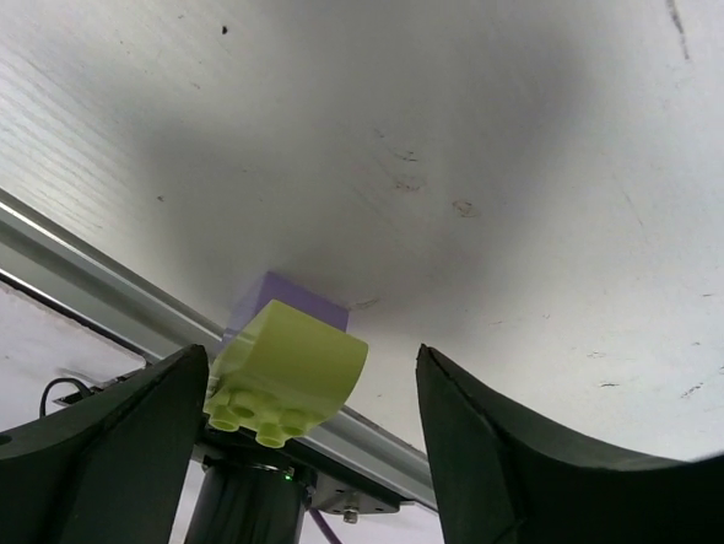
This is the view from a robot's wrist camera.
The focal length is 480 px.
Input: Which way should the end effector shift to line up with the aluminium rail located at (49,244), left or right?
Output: left
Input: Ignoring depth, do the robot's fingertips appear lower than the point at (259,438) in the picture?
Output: no
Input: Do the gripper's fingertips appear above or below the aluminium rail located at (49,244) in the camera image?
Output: below
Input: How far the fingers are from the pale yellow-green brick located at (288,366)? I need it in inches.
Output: around 0.8in
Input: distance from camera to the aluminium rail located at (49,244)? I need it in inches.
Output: around 6.3in
